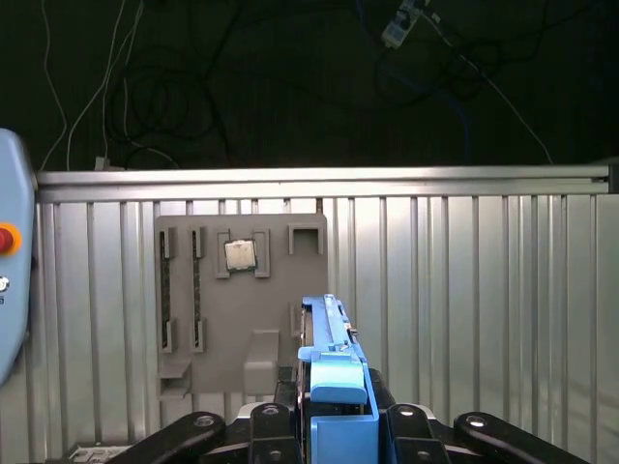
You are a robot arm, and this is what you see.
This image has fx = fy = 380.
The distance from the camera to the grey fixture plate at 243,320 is 46.5 cm.
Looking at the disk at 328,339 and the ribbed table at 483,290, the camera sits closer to the disk.
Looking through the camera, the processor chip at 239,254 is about 45.2 cm away.
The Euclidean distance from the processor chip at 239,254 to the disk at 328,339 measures 29.7 cm.
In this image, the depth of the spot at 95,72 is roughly 128.0 cm.
